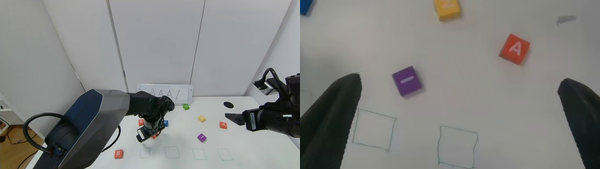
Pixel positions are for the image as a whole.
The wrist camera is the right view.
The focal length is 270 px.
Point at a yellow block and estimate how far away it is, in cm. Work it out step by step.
Location: (446, 5)
Edges: (435, 10), (459, 3)
Size in pixels = √((459 - 435)² + (10 - 3)²) = 25 px
Physical size ≈ 3.3 cm
Depth = focal length · physical size / size in pixels = 270 · 3.3 / 25 = 35.6 cm
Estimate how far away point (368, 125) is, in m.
0.354
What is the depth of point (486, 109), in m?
0.358
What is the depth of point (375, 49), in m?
0.369
